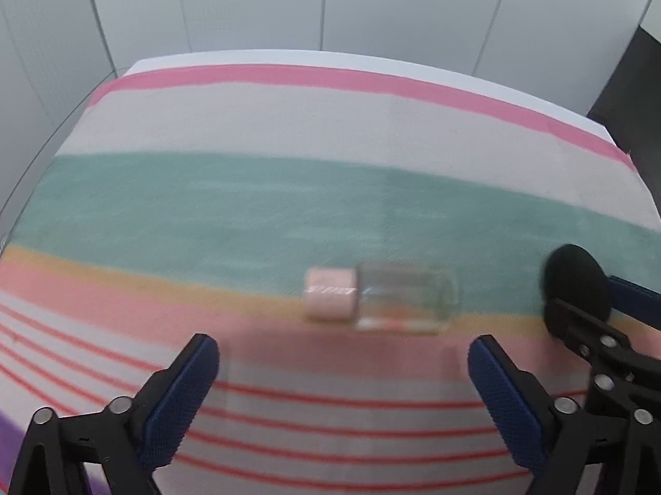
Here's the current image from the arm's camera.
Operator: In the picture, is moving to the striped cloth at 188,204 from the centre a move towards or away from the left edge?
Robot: towards
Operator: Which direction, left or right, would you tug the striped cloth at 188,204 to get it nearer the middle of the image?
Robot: right
